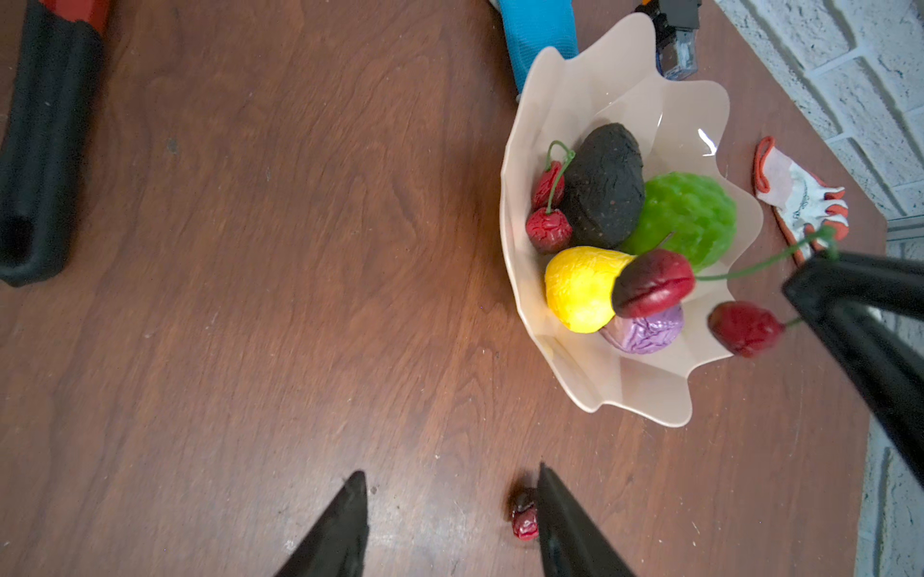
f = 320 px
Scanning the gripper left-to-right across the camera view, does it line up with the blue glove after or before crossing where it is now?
After.
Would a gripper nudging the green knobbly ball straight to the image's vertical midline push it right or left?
Left.
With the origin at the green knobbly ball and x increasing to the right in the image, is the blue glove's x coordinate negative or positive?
Negative.
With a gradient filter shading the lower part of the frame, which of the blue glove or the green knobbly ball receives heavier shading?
The green knobbly ball.
